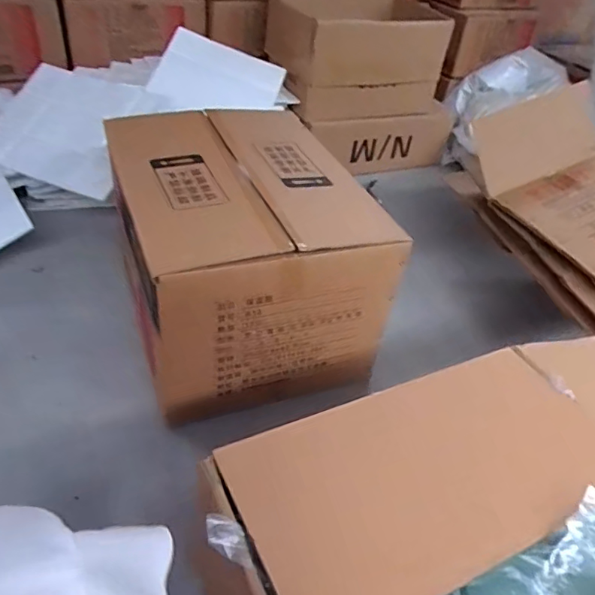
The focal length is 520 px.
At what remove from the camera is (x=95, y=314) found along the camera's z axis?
1405 millimetres

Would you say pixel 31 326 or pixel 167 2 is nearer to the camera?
pixel 31 326

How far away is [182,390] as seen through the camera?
113.6 cm

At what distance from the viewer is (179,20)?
2076 mm

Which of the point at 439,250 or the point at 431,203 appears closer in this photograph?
the point at 439,250

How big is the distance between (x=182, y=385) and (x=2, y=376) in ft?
1.834

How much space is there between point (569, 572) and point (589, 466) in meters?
0.505

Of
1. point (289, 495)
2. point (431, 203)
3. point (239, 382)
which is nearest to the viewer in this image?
point (289, 495)

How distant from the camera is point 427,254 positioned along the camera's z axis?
5.308 feet

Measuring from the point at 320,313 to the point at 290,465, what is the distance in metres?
0.437

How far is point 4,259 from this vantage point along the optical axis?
4.855ft

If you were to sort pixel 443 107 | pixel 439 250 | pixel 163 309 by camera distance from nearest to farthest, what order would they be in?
1. pixel 163 309
2. pixel 439 250
3. pixel 443 107

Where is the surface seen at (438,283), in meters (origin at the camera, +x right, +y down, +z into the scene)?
(0.429, -0.042, 1.582)

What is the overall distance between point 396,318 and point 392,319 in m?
0.012

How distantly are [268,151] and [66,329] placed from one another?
72.3 centimetres

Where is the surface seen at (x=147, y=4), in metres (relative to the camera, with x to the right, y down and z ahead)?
(-0.526, -1.026, 1.824)

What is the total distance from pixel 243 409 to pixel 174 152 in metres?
0.680

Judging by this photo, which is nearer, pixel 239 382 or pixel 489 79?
pixel 239 382

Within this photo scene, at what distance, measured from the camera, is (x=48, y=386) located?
4.424ft

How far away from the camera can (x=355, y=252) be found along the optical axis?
101.8cm

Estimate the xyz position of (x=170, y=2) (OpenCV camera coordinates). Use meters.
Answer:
(-0.480, -1.112, 1.960)

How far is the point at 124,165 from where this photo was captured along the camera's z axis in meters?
1.444

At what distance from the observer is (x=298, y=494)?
0.705 meters
